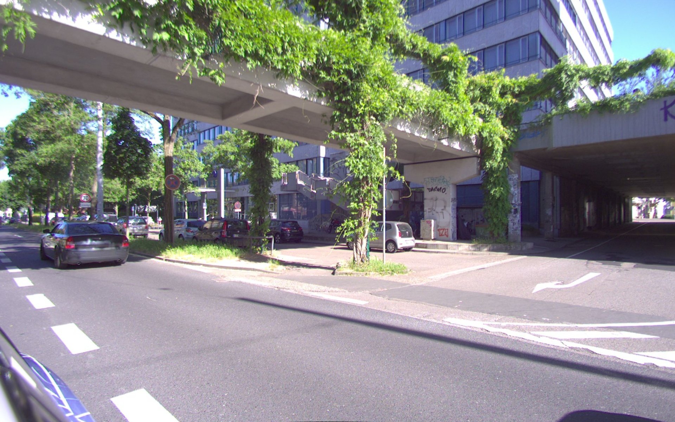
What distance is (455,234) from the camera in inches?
756

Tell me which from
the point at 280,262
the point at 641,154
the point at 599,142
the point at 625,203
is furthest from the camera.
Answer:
the point at 625,203

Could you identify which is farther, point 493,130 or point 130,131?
point 130,131

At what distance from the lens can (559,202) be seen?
2660cm

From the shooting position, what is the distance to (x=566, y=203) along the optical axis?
28219 millimetres

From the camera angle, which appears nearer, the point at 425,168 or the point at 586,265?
the point at 586,265

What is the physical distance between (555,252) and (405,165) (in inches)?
349

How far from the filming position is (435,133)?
48.2 feet

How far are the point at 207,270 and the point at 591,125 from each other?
16.9 m

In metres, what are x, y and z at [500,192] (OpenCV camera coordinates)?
(8.23, -0.84, 17.21)

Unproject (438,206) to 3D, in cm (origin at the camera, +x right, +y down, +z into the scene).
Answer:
(589, -19, 1934)

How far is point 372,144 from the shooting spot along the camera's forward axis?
33.5 feet

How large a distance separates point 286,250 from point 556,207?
21.3 metres

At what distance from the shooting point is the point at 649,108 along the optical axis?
46.5 feet

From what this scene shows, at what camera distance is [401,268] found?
33.7ft

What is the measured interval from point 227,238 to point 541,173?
80.2 ft

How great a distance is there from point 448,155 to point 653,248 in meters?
12.2

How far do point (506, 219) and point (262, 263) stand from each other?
12305 mm

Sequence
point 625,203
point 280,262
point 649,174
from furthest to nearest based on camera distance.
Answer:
point 625,203, point 649,174, point 280,262

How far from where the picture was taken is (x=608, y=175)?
30.2 m

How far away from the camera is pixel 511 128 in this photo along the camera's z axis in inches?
704

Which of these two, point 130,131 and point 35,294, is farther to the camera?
point 130,131

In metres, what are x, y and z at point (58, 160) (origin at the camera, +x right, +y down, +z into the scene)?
(-21.48, -3.78, 27.55)
